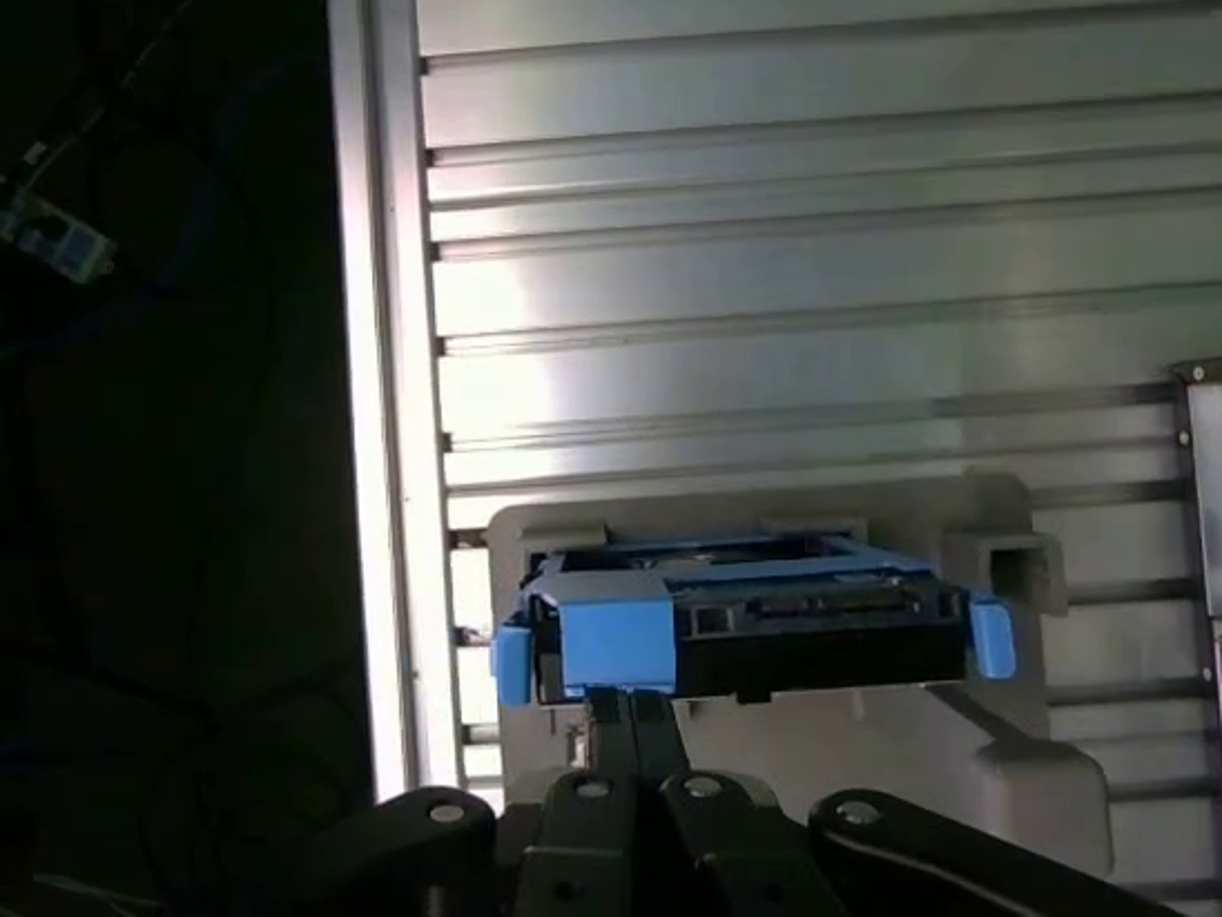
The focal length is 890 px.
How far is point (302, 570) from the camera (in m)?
1.186
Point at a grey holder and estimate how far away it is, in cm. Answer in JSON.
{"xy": [1004, 728], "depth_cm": 23.9}
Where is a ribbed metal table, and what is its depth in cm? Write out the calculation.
Pixel: (792, 179)
Endpoints: (440, 381), (1160, 381)
Span in pixels = 1160 − 440 = 720 px
True span ≈ 29.7 cm
Distance = focal length × true span / span in pixels = 890 × 29.7 / 720 = 36.7 cm
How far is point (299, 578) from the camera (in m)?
1.185
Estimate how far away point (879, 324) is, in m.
0.363
